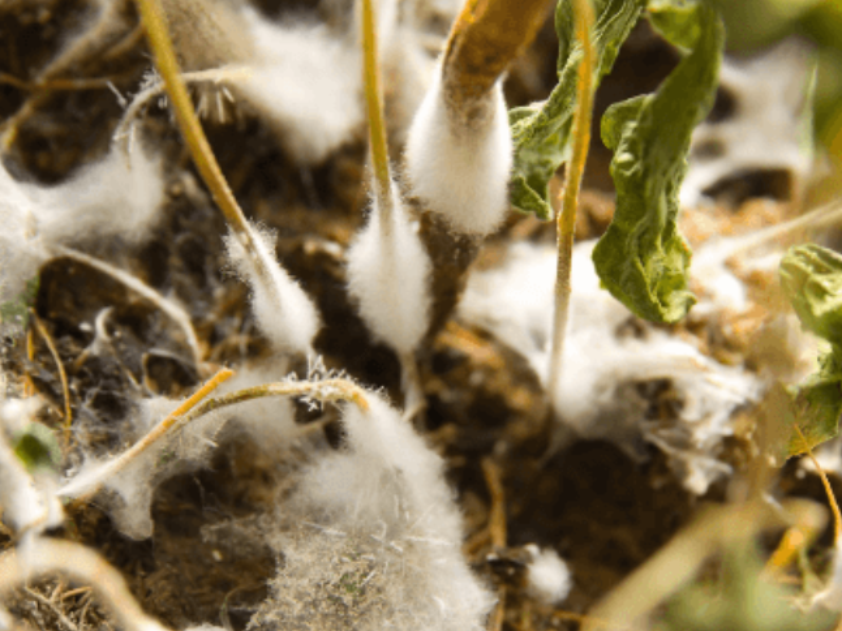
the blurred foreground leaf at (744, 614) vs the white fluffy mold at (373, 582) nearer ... the blurred foreground leaf
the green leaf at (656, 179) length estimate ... 2.5 cm
